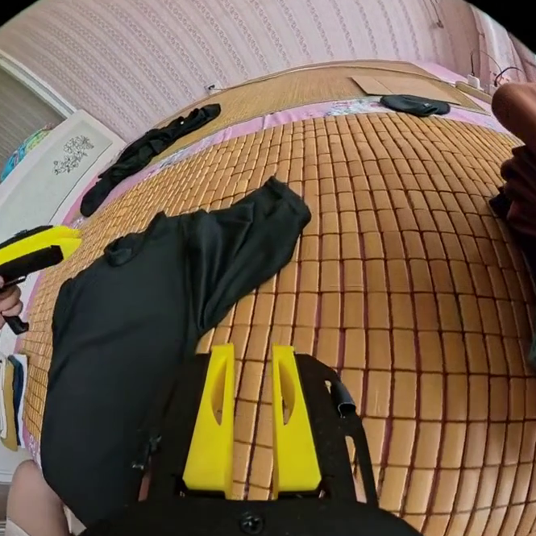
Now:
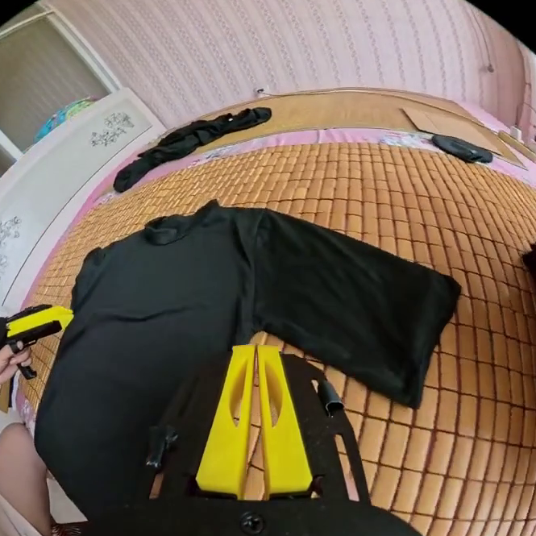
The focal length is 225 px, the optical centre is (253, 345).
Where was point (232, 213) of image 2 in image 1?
[178, 221]
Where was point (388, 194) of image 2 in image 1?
[332, 167]
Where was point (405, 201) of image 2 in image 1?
[349, 169]
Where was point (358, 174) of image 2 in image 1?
[300, 153]
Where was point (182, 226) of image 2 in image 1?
[135, 244]
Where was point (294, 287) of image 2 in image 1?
[236, 285]
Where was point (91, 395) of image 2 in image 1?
[79, 418]
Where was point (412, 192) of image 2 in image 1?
[357, 158]
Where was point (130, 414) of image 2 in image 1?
[112, 431]
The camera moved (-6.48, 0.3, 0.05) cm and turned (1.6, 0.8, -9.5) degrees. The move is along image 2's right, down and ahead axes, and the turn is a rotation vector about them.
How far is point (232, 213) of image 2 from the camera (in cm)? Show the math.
In image 1: (178, 221)
Lens distortion: too large to triangulate
Estimated depth ≈ 35.9 cm
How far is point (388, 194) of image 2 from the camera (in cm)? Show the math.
In image 1: (332, 167)
Lens distortion: too large to triangulate
Estimated depth ≈ 28.6 cm
